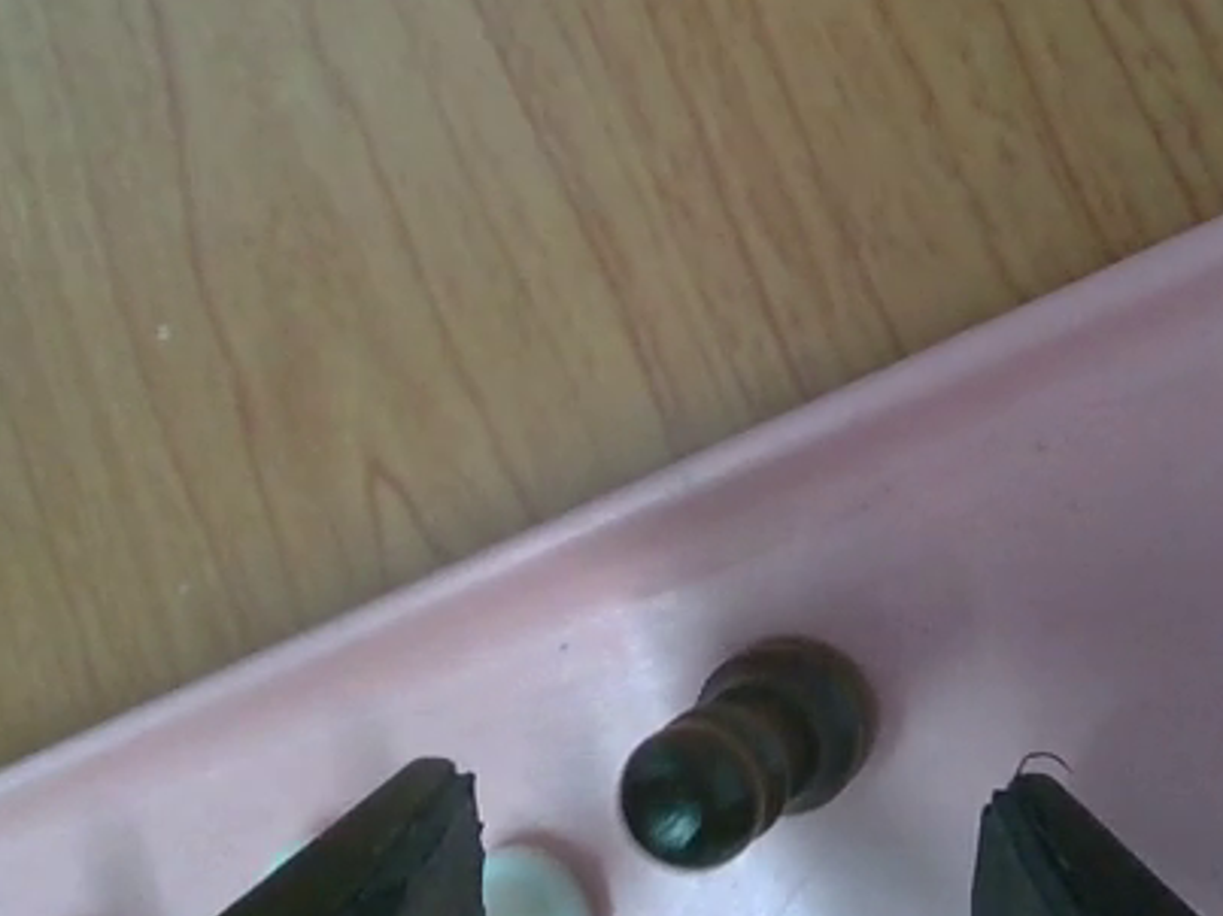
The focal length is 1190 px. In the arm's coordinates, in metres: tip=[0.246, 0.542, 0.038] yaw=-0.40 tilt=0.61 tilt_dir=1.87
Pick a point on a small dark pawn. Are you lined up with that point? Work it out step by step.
Small dark pawn: pixel (775, 735)
Spot straight below the gripper: (739, 834)
Gap right in the image ~ 0.004 m
Gap up in the image ~ 0.009 m
Image right, in the arm's axes = (cos(yaw), sin(yaw)) = (cos(-0.40), sin(-0.40)) = (0.921, -0.389)
Image up, in the arm's axes = (-sin(yaw), cos(yaw)) = (0.389, 0.921)
Move = gap right * image right + gap up * image up = 0.004 * (0.921, -0.389) + 0.009 * (0.389, 0.921) = (0.007, 0.007) m
Goal = tip + move = (0.246, 0.542) + (0.007, 0.007) = (0.253, 0.549) m
Length of the move = sqrt(0.007**2 + 0.007**2) = 0.010 m
Lined up (within 0.02 m)? 0.010 < 0.02, so yes
